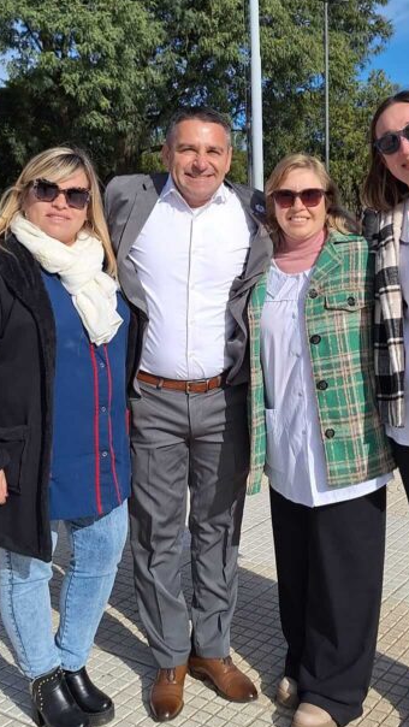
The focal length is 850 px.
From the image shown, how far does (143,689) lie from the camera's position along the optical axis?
3.00m

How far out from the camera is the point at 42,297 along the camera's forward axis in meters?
2.48

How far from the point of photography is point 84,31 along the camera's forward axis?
18.6m

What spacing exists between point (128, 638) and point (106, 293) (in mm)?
1456

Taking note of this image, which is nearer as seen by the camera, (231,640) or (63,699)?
(63,699)

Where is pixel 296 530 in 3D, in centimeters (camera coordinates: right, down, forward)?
(29, 52, 275)

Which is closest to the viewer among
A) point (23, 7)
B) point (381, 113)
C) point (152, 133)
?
point (381, 113)

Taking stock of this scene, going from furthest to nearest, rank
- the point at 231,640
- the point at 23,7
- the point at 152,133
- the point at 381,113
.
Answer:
1. the point at 152,133
2. the point at 23,7
3. the point at 231,640
4. the point at 381,113

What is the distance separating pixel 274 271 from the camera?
2656mm

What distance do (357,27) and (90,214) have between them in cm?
2811

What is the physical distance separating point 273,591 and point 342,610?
1090 millimetres

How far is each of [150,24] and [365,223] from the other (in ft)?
60.9

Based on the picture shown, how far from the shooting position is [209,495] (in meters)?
2.90

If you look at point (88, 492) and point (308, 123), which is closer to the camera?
point (88, 492)

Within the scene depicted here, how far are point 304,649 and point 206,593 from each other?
0.40 meters

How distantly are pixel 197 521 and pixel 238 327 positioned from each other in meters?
0.70

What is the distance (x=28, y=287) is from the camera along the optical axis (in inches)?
97.3

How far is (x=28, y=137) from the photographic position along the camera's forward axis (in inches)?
960

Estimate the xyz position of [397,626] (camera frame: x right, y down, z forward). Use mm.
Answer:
(737, 995, 3318)

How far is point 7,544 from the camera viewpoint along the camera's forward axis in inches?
100

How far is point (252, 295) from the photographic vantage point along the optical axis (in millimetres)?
2638

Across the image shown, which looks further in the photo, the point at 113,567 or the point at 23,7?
the point at 23,7

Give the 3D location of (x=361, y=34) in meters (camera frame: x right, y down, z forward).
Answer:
(5.40, -11.33, 28.22)
